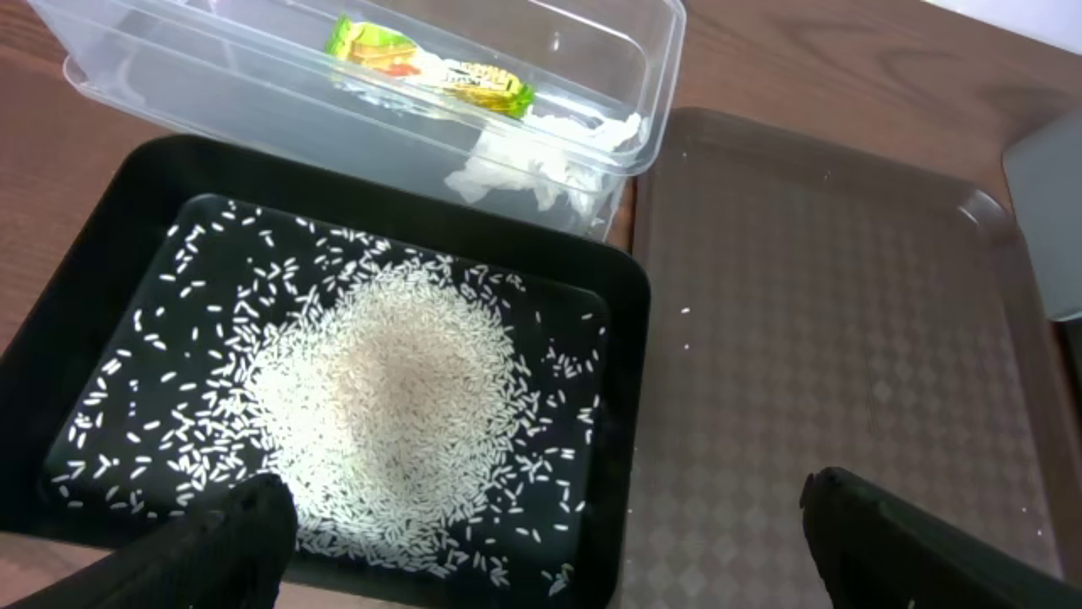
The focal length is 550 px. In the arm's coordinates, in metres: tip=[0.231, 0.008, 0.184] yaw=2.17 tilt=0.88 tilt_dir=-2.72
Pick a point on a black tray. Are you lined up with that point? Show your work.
Black tray: at (186, 168)
Going straight down, the gripper lands at: (456, 526)
Error right in the picture: about -0.155 m
Error up in the picture: about 0.171 m
Picture right, in the arm's axes = (cos(yaw), sin(yaw)) = (cos(2.17), sin(2.17)) = (-0.564, 0.826)
Picture up, in the arm's axes = (-sin(yaw), cos(yaw)) = (-0.826, -0.564)
Move = error right * picture right + error up * picture up = -0.155 * (-0.564, 0.826) + 0.171 * (-0.826, -0.564) = (-0.054, -0.224) m
Target = tip + move = (0.231, 0.008) + (-0.054, -0.224) = (0.177, -0.216) m
Distance to move = sqrt((-0.054)^2 + (-0.224)^2) = 0.230 m
Lined up (within 0.02 m)? 0.230 >= 0.02, so no
